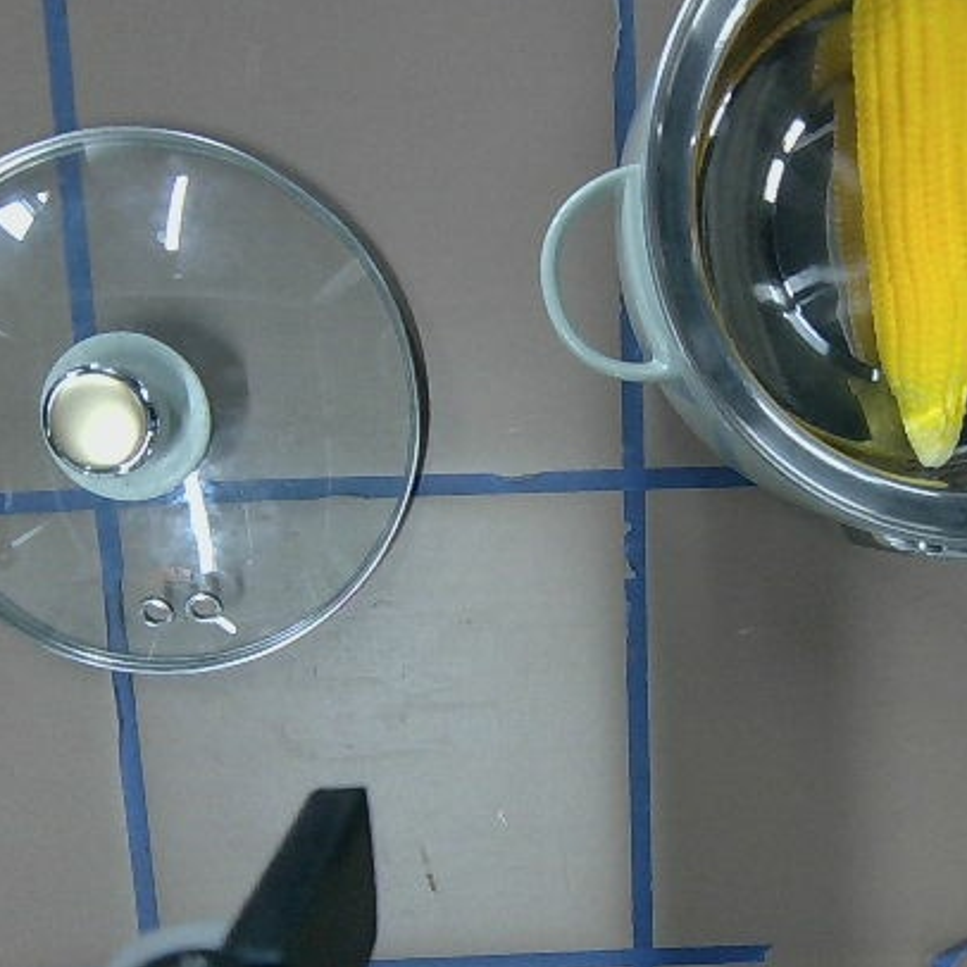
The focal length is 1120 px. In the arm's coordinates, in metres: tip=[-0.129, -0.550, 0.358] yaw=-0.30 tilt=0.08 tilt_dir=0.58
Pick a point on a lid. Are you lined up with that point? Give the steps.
Lid: pixel (153, 387)
Where the gripper would land: (627, 518)
Gap right in the image ≈ -0.189 m
Gap up in the image ≈ 0.064 m
Image right, in the arm's axes = (cos(yaw), sin(yaw)) = (cos(-0.30), sin(-0.30)) = (0.955, -0.296)
Image up, in the arm's axes = (-sin(yaw), cos(yaw)) = (0.296, 0.955)
Move = gap right × image right + gap up × image up = -0.189 × (0.955, -0.296) + 0.064 × (0.296, 0.955) = (-0.162, 0.117) m
New position = tip + move = (-0.129, -0.550) + (-0.162, 0.117) = (-0.291, -0.433) m
Length of the move = √((-0.162)² + 0.117²) = 0.200 m
Lined up (within 0.02 m)? 0.200 ≥ 0.02, so no
